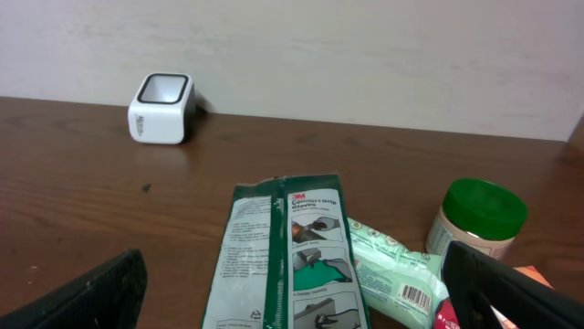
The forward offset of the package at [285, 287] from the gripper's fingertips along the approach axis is 0.114 metres.
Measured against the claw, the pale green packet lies right.
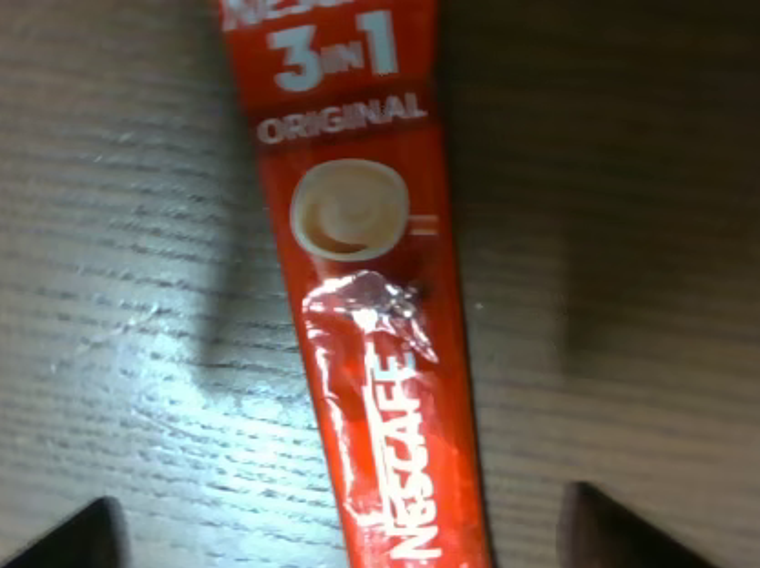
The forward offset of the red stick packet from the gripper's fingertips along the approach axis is 0.024 metres.
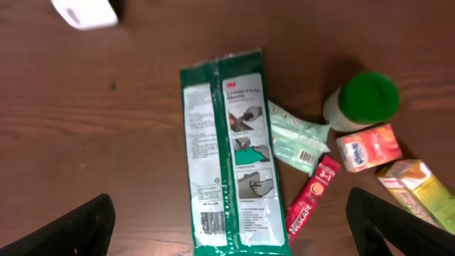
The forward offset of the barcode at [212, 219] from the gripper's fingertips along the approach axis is 0.173 metres.
